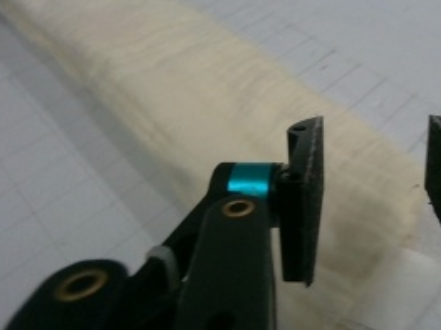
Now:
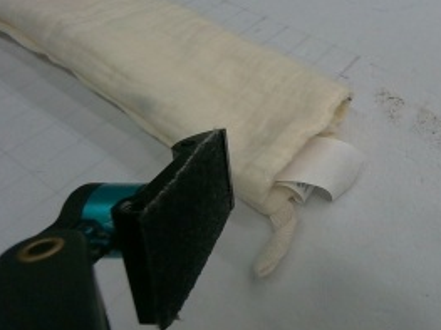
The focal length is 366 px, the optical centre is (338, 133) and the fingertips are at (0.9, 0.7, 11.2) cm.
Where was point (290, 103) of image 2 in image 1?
[361, 190]
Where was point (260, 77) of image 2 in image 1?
[325, 149]
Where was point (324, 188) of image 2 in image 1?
out of view
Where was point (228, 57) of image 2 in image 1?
[289, 116]
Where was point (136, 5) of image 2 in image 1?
[192, 37]
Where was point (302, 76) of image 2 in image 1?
[378, 151]
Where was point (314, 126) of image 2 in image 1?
[391, 236]
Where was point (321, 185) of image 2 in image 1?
out of view
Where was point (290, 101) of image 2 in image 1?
[362, 188]
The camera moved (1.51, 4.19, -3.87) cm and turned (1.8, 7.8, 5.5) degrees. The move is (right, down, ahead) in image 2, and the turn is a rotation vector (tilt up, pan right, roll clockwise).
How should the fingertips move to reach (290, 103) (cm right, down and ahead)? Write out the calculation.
Same point in image 1: (361, 190)
Lens distortion: small
With the camera's turn undone = (361, 190) rotated by (-1.8, -7.8, -5.5) degrees = (317, 202)
Shift in y = 202 − 103 = 99 px
Pixels from centre = 202 − 133 = 69 px
Depth = (focal length × move down − pixels from centre × move ahead) / shift = (366 × 4.19 − 69 × (-3.87)) / 99 = (1533.54 − (-267.03)) / 99 = 1800.57 / 99 = 18.2 cm
Right of the camera = (x − centre x) × depth / focal length = (290 − 338) × 18.2 / 366 = -2.4 cm
Down from the camera = (y − centre y) × depth / focal length = (103 − 133) × 18.2 / 366 = -1.5 cm
From the fingertips = (right, down, depth) − fingertips = (-2.4, -1.5, 18.2) − (0.9, 0.7, 11.2) = (-3.3, -2.2, 7.0) cm
Is that point where the fingertips would close? no
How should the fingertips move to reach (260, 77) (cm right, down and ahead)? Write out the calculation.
Same point in image 1: (325, 149)
Lens distortion: small
With the camera's turn undone = (325, 149) rotated by (-1.8, -7.8, -5.5) degrees = (277, 164)
Shift in y = 164 − 77 = 87 px
Pixels from centre = 164 − 133 = 31 px
Depth = (focal length × move down − pixels from centre × move ahead) / shift = (366 × 4.19 − 31 × (-3.87)) / 87 = (1533.54 − (-119.97)) / 87 = 1653.51 / 87 = 19.0 cm
Right of the camera = (x − centre x) × depth / focal length = (260 − 338) × 19.0 / 366 = -4.0 cm
Down from the camera = (y − centre y) × depth / focal length = (77 − 133) × 19.0 / 366 = -2.9 cm
From the fingertips = (right, down, depth) − fingertips = (-4.0, -2.9, 19.0) − (0.9, 0.7, 11.2) = (-4.9, -3.6, 7.8) cm
Is that point where the fingertips would close? no
